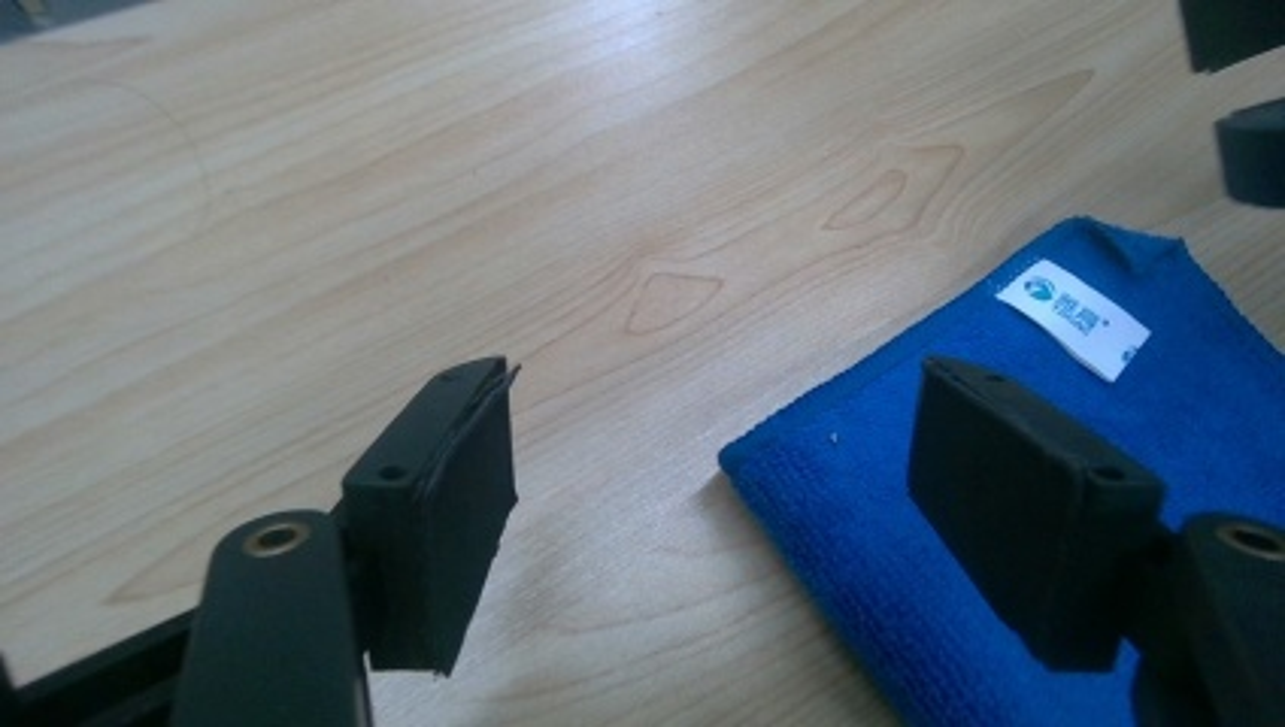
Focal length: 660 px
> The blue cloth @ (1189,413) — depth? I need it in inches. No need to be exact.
The camera is 7 inches from the blue cloth @ (1189,413).
